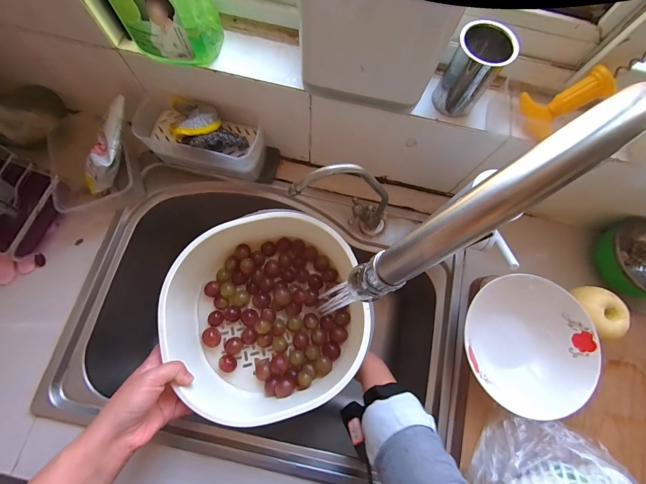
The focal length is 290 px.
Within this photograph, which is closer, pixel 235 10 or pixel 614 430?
pixel 235 10

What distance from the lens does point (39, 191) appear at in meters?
0.420

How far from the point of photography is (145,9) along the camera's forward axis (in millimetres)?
298

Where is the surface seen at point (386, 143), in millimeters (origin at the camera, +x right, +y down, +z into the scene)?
(93, -144, 427)

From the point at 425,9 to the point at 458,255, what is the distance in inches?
13.96

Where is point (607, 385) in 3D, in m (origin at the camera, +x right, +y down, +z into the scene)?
(0.424, 0.213, 0.435)

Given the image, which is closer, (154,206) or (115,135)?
(115,135)

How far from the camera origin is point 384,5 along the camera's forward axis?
25.5cm

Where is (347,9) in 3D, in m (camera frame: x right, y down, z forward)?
(0.022, -0.209, 0.262)

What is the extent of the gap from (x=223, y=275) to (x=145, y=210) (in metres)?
0.184

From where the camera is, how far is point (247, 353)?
1.398 ft

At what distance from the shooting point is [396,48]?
0.925ft

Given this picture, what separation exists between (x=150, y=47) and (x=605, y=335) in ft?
2.237

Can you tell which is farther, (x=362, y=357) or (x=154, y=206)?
(x=154, y=206)

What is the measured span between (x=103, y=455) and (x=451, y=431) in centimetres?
42.5

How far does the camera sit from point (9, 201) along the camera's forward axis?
15.31 inches

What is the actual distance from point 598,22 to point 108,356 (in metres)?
0.780

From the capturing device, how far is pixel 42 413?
40.9cm

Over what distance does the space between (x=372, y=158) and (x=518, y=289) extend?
0.281 meters

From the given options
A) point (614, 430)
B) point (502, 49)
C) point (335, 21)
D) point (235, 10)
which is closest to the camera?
point (335, 21)

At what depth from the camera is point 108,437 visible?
27.9cm

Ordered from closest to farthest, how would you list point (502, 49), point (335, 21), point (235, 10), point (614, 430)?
1. point (335, 21)
2. point (502, 49)
3. point (235, 10)
4. point (614, 430)

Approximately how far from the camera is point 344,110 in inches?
16.72
